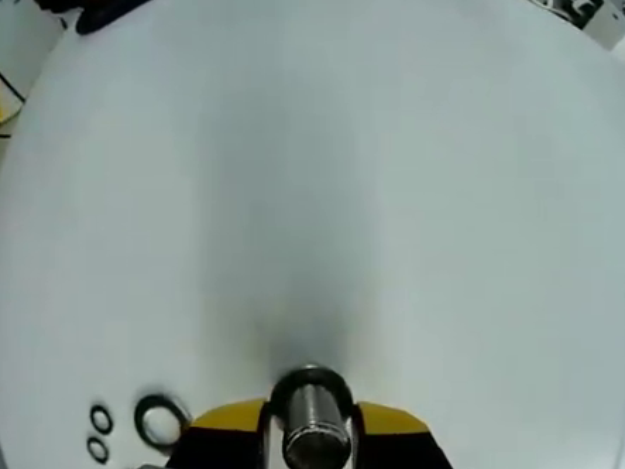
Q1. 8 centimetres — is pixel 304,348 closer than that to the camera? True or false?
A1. false

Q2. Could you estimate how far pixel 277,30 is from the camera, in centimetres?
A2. Pixel 277,30 sits about 19.5 centimetres away.

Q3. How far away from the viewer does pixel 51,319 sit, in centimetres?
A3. 12.8 centimetres from the camera.

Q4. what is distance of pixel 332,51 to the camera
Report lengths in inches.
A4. It's 7.4 inches away.

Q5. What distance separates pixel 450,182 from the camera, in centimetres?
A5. Pixel 450,182 sits about 15.9 centimetres away.

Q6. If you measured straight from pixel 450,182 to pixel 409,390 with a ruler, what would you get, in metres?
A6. Around 0.115 metres.

